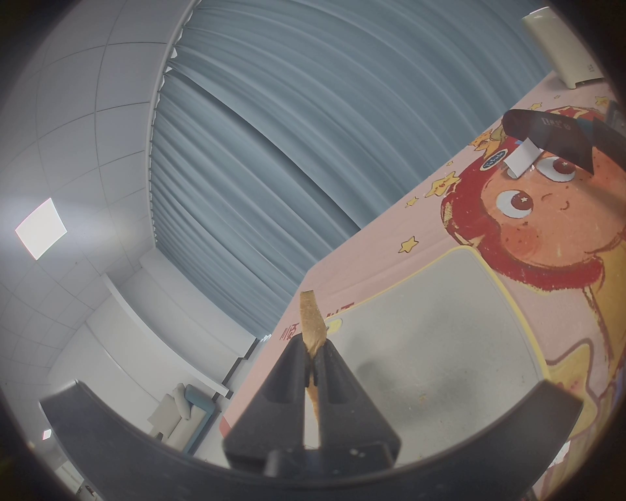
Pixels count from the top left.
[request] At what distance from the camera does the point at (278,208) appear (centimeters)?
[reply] about 115.8 cm
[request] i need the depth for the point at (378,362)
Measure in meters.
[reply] about 0.140 m
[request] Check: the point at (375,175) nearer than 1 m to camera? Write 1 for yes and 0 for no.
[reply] 1
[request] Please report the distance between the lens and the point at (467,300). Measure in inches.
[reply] about 4.3 in
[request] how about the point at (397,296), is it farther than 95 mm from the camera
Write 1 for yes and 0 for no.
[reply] 1
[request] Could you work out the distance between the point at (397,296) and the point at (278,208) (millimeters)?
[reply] about 1088 mm
